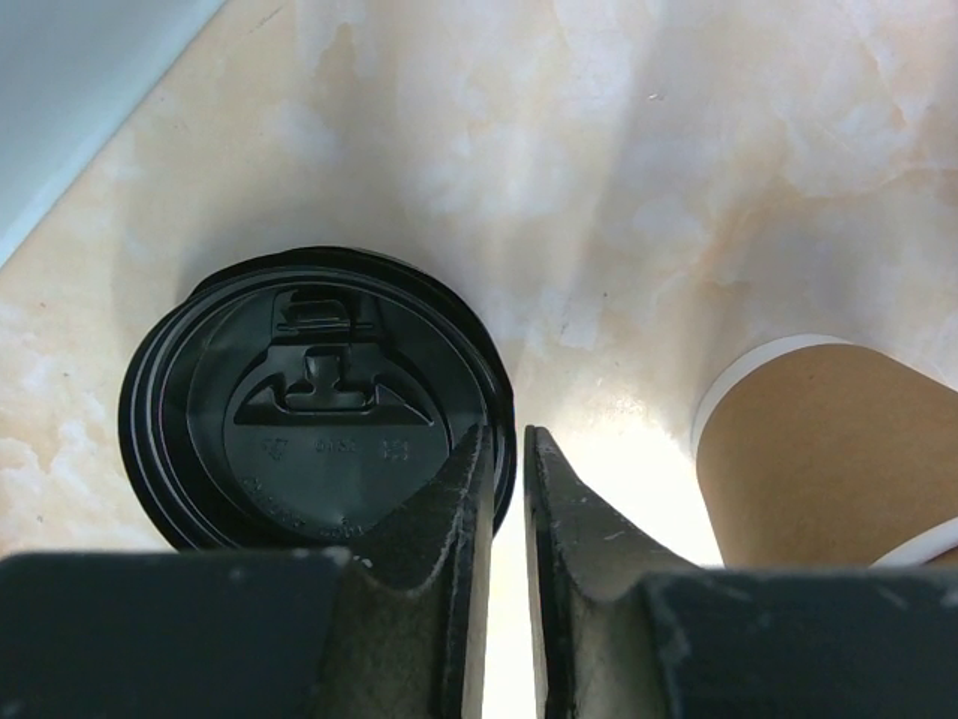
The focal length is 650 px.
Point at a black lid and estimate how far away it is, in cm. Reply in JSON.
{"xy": [318, 375], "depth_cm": 15.9}
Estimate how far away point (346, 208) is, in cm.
16.3
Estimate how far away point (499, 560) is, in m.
0.216
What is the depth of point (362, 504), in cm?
17.1
